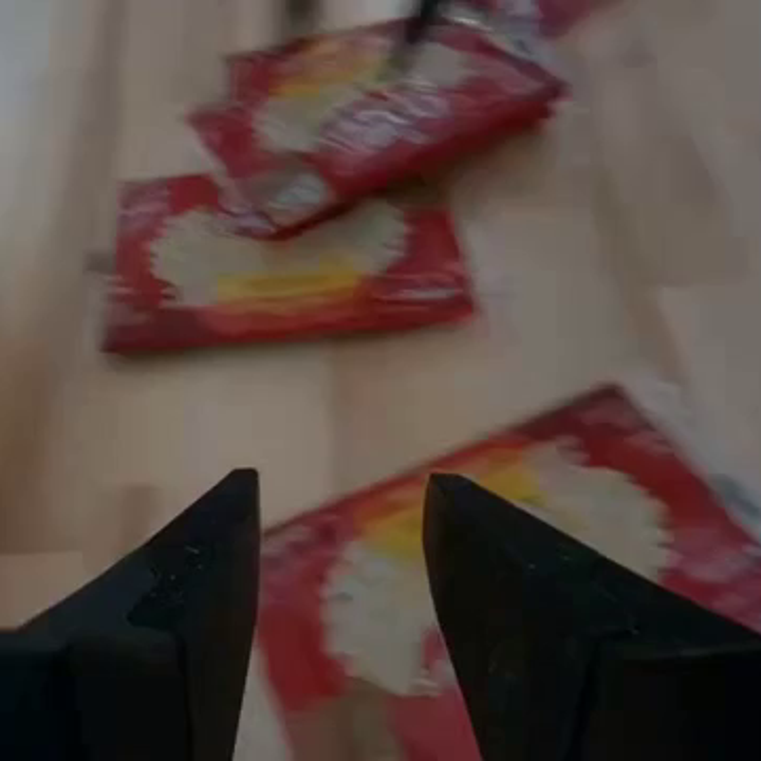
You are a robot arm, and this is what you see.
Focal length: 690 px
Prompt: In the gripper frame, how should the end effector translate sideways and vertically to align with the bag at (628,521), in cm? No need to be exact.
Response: 10 cm right, 6 cm down

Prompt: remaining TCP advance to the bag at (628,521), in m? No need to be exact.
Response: 0.09 m

